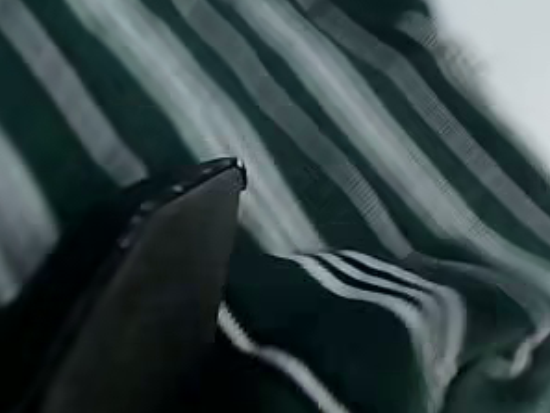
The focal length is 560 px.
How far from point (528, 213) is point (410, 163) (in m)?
0.040

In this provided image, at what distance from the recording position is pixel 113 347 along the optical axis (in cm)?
6.7

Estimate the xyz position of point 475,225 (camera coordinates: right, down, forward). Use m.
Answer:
(0.058, 0.006, 0.157)

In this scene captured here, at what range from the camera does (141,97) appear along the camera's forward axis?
0.142 meters

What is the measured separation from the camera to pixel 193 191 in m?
0.086

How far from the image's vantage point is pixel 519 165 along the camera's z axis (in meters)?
0.177

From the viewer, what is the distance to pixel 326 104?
16.9cm

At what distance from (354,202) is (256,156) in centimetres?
2.8

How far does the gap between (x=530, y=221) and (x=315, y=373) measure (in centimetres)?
10.0

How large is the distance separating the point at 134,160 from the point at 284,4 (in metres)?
0.092

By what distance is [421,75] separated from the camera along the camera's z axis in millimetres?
191

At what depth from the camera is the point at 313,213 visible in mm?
139

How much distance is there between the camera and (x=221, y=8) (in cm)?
17.8

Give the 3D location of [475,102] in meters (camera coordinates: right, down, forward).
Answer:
(0.071, -0.037, 0.191)

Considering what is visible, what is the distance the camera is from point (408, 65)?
19.1 centimetres

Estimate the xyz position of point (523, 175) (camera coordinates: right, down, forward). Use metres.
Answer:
(0.081, -0.010, 0.174)
